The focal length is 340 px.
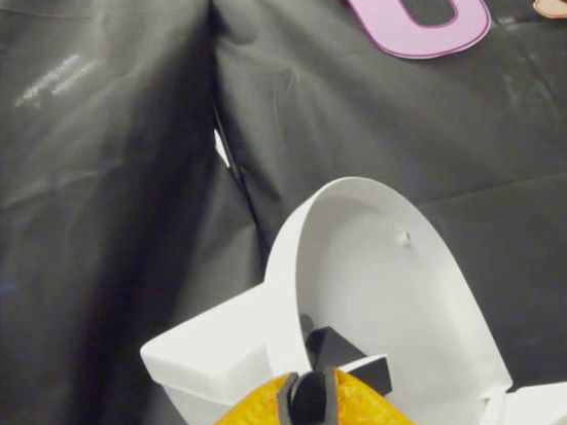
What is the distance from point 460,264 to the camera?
56.2 centimetres

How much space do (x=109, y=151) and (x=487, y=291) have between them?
0.706m

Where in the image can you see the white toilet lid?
(389, 292)

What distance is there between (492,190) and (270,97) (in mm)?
486

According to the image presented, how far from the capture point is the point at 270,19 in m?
0.661

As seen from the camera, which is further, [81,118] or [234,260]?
[234,260]

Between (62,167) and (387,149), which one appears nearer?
(62,167)

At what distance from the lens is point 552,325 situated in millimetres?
488

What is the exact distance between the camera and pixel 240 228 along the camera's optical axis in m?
0.614

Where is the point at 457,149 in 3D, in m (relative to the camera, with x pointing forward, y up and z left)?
(0.551, 0.140, -0.313)

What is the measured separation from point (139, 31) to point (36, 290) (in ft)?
1.806

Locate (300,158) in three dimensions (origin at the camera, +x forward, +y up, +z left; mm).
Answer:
(661, 122, -33)

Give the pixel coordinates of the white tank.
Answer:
[214,354]

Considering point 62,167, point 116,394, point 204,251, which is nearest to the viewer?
point 116,394

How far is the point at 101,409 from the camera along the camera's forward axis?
299 mm

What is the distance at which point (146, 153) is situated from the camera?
490 millimetres

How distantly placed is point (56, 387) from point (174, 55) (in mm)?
641

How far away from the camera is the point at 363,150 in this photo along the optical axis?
0.617 meters

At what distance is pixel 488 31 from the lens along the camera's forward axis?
48.2 cm
